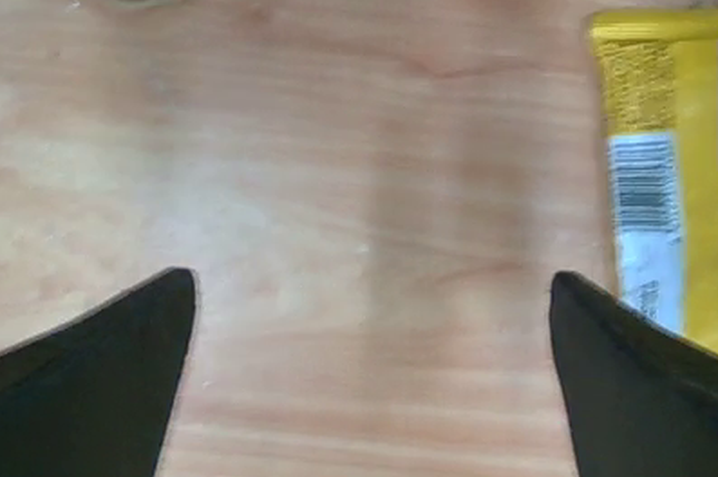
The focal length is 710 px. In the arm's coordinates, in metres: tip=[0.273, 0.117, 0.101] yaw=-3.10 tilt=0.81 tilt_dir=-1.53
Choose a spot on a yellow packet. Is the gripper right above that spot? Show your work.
Yellow packet: at (704, 87)
Going straight down, the gripper lands at: (380, 239)
Offset right in the picture ≈ 0.095 m
Offset up in the picture ≈ 0.049 m
Picture right, in the arm's axes = (cos(yaw), sin(yaw)) = (cos(-3.10), sin(-3.10)) = (-0.999, -0.042)
Picture up, in the arm's axes = (-sin(yaw), cos(yaw)) = (0.042, -0.999)
Move = offset right × picture right + offset up × picture up = 0.095 × (-0.999, -0.042) + 0.049 × (0.042, -0.999) = (-0.093, -0.053) m
Target = tip + move = (0.273, 0.117) + (-0.093, -0.053) = (0.180, 0.064) m
Distance to move = √((-0.093)² + (-0.053)²) = 0.107 m
Lined up (within 0.02 m)? 0.107 ≥ 0.02, so no
